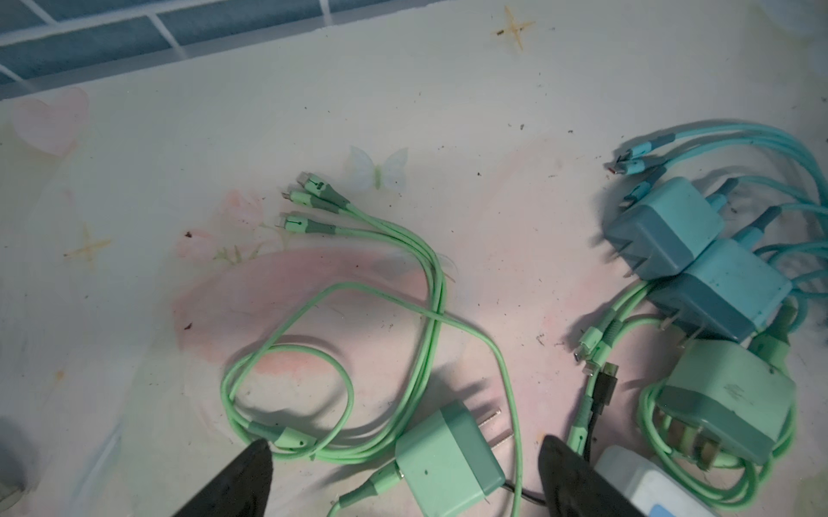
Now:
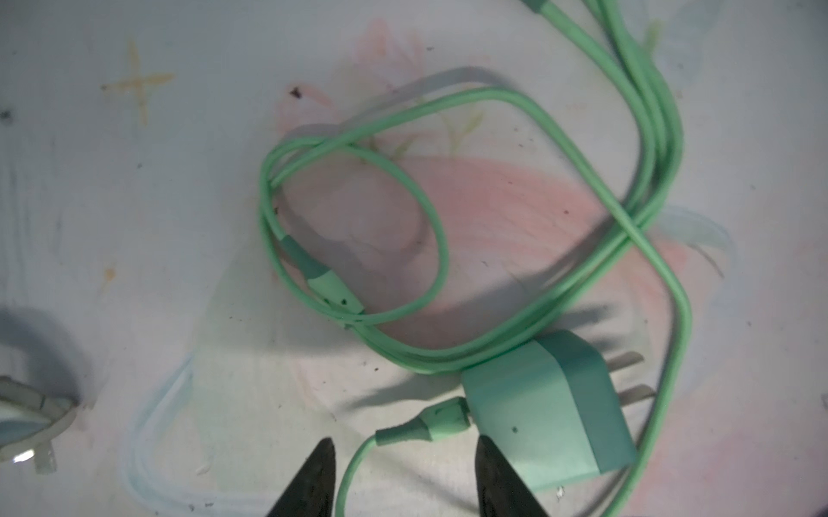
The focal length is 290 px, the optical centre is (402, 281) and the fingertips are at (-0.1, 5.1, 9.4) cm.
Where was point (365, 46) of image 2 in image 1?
[226, 202]
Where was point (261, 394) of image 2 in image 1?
[175, 437]
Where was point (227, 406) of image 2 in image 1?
[149, 455]
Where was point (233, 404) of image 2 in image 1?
[154, 452]
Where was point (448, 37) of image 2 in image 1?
[272, 192]
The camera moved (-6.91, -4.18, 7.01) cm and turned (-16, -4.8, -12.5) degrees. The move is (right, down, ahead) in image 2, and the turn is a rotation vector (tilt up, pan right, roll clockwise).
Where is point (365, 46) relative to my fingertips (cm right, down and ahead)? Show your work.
Same point in image 1: (226, 202)
Lens distortion: small
With the camera's turn undone = (226, 202) rotated by (16, 4.8, 12.5) degrees = (267, 72)
Shift in x = 267 - 365 = -98 px
Pixels from centre = 267 - 402 = -135 px
Depth = (focal length * move right - pixels from centre * move ahead) / shift = (290 * (-6.91) - (-135) * 7.01) / (-98) = (-2003.9 - (-946.35)) / (-98) = -1057.55 / (-98) = 10.8 cm
Right of the camera ~ -1.4 cm
Down from the camera ~ -8.3 cm
Offset = (right, down, depth) - fingertips = (-1.4, -8.3, 10.8) - (-0.1, 5.1, 9.4) = (-1.3, -13.4, 1.4) cm
If I closed now, would that point be between the fingertips? no
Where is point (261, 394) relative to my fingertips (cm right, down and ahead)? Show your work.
Same point in image 1: (175, 437)
Lens distortion: small
With the camera's turn undone = (175, 437) rotated by (16, 4.8, 12.5) degrees = (211, 297)
Shift in y = 297 - 394 = -97 px
Pixels from centre = 297 - 281 = 16 px
Depth = (focal length * move down - pixels from centre * move ahead) / shift = (290 * (-4.18) - 16 * 7.01) / (-97) = (-1212.2 - 112.16) / (-97) = -1324.36 / (-97) = 13.7 cm
Right of the camera ~ -6.6 cm
Down from the camera ~ 4.9 cm
Offset = (right, down, depth) - fingertips = (-6.6, 4.9, 13.7) - (-0.1, 5.1, 9.4) = (-6.5, -0.2, 4.3) cm
If I closed now, would that point be between the fingertips? no
